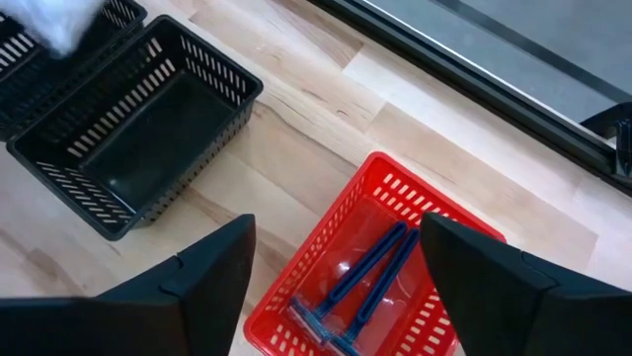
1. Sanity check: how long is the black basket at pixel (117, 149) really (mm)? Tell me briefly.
Maybe 155 millimeters.
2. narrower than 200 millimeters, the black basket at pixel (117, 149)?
Yes
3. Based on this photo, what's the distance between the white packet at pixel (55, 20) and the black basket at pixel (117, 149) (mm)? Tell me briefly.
Close to 107 millimeters.
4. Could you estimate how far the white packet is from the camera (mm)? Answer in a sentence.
The white packet sits about 250 millimeters away.
